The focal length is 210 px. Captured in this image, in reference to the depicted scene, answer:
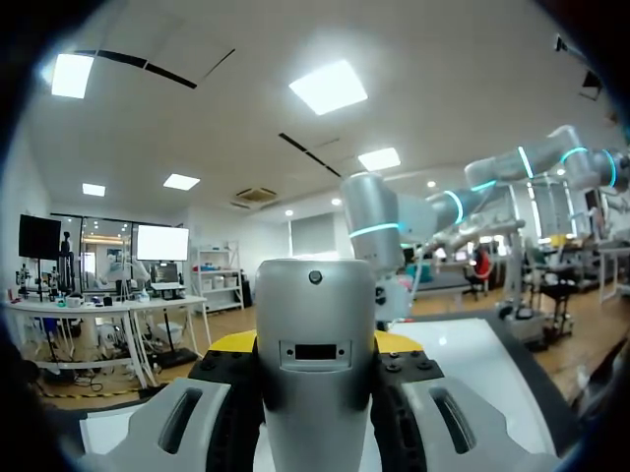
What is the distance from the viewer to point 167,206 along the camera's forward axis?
13.236 feet

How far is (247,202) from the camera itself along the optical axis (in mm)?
4735

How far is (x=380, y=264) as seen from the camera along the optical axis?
357 mm

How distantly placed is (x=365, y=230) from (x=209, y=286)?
4572mm

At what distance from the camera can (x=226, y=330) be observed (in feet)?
9.556

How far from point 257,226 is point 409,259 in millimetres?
4199

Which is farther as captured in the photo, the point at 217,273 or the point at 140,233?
the point at 217,273

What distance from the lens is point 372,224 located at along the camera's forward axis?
363 millimetres

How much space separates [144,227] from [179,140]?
1.255 m

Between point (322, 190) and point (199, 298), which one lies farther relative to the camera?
point (322, 190)

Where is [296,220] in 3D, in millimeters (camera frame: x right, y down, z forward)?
(-664, -647, 5996)

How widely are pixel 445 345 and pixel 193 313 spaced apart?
4.945 metres

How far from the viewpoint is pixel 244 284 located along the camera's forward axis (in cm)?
512.3

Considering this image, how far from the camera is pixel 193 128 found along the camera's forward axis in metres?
1.870

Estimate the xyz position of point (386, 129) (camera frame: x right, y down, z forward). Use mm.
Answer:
(880, -1507, 2365)

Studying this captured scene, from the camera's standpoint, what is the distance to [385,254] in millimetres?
355

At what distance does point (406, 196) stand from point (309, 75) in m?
1.699

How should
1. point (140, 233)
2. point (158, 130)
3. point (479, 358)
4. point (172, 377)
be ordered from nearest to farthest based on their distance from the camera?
point (479, 358), point (172, 377), point (140, 233), point (158, 130)

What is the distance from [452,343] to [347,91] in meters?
2.116

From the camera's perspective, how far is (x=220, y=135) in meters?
2.149

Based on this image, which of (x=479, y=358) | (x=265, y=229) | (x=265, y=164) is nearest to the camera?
(x=479, y=358)

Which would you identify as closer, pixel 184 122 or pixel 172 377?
pixel 172 377

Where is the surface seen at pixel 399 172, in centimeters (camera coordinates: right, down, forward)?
(154.1, -137.2, 368.6)
